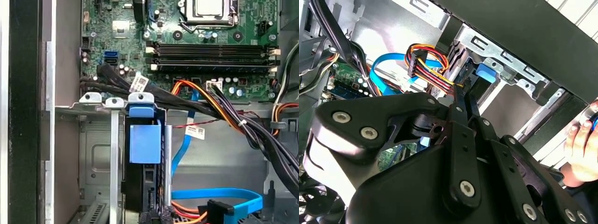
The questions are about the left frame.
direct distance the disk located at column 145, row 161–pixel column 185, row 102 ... 10 cm
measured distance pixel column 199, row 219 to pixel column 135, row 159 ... 6 cm
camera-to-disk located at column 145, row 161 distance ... 16 cm
